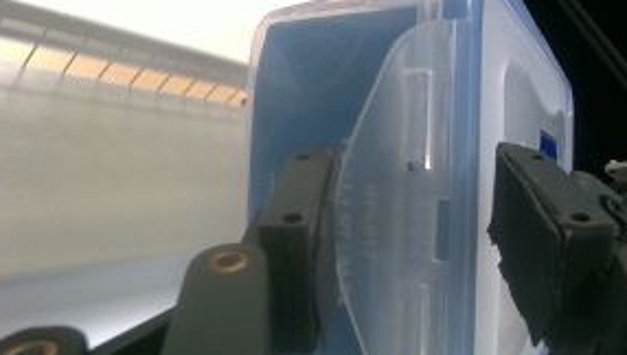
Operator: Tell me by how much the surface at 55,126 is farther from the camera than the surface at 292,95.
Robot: 0.190 m
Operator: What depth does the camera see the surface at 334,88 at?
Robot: 0.143 m
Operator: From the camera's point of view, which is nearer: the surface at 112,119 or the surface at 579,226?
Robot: The surface at 579,226
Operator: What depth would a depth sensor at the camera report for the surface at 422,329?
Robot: 0.101 m
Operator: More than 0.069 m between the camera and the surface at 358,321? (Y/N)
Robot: Y
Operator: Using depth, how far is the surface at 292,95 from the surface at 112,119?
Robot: 0.269 m
